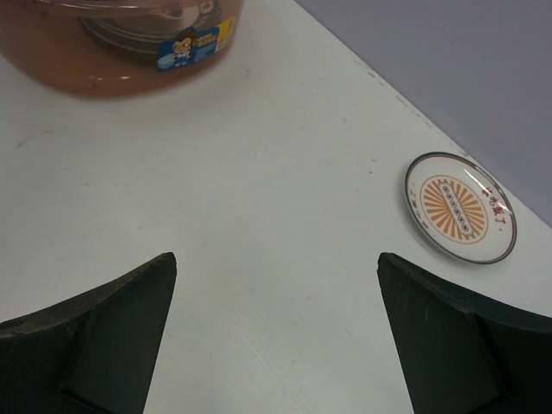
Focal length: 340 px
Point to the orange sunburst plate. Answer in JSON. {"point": [460, 207]}
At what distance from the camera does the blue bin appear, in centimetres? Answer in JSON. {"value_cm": null}
